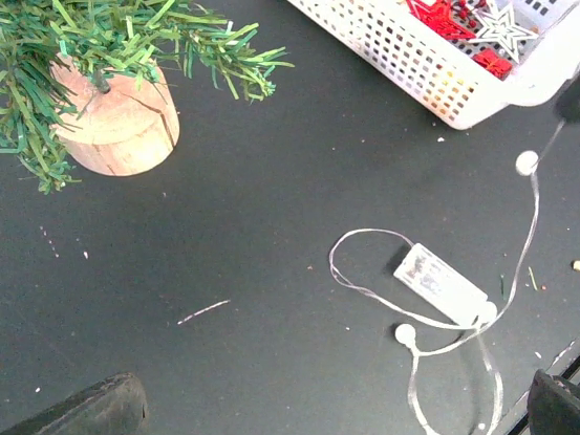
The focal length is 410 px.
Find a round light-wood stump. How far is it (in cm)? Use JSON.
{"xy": [124, 133], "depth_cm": 30.4}
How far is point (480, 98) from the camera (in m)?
0.34
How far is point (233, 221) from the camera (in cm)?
34.9
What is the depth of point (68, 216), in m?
0.33
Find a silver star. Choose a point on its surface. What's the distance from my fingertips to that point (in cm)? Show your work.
Where the fingertips would meet: pixel (339, 396), depth ≈ 9.6 cm
Silver star: pixel (499, 28), depth ≈ 44.5 cm
Forward = object depth - fingertip depth = 44.5 - 9.6 = 34.9 cm
Right of the fingertips ≈ 17.6 cm
Down from the fingertips ≈ -27.9 cm
Straight-line distance = sqrt(forward^2 + right^2 + down^2) = sqrt(34.9^2 + 17.6^2 + (-27.9)^2) = 48.0 cm
